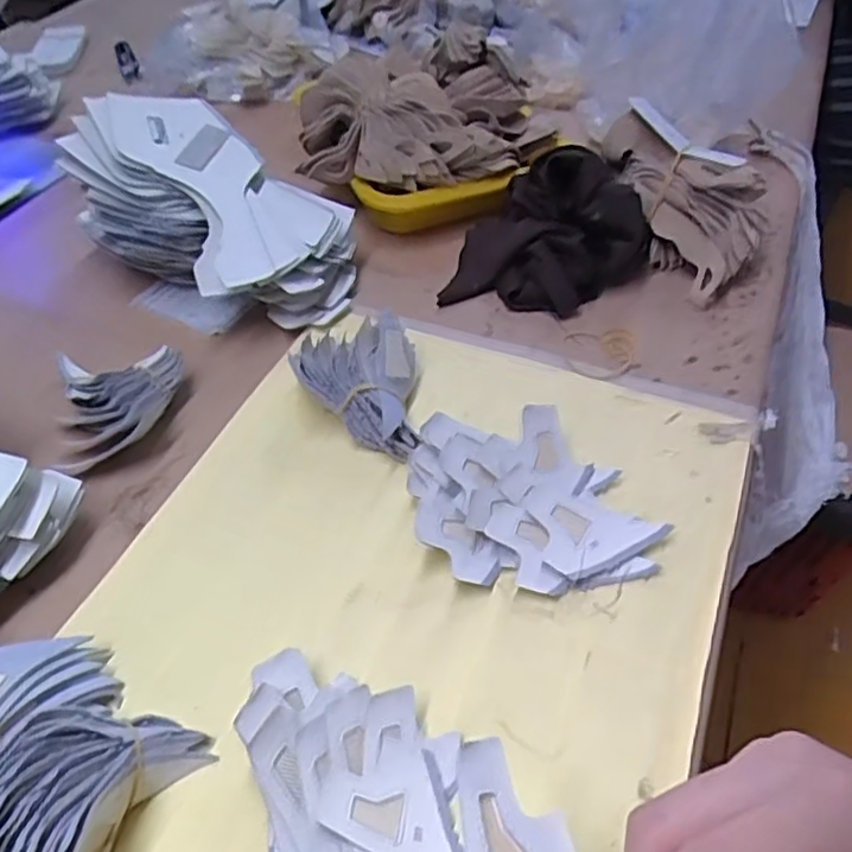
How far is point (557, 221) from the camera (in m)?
0.520
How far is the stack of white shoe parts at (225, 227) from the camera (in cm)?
54.2
